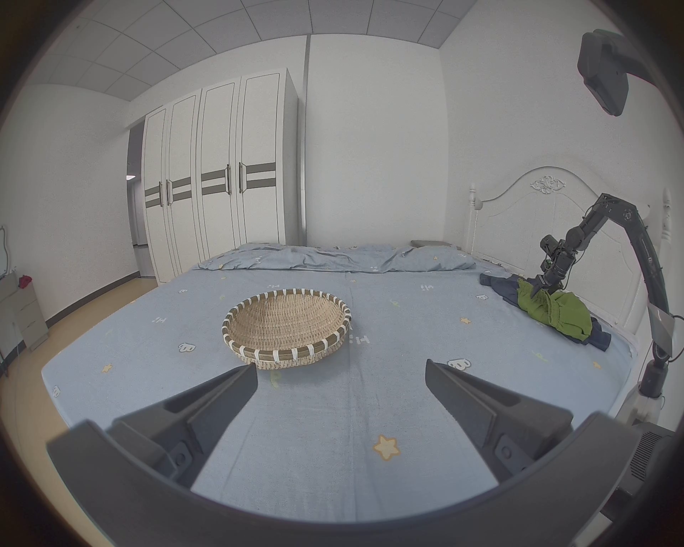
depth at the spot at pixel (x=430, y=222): 1.90 metres
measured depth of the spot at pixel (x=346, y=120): 1.55 metres
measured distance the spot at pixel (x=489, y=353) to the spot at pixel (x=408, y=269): 0.61 metres
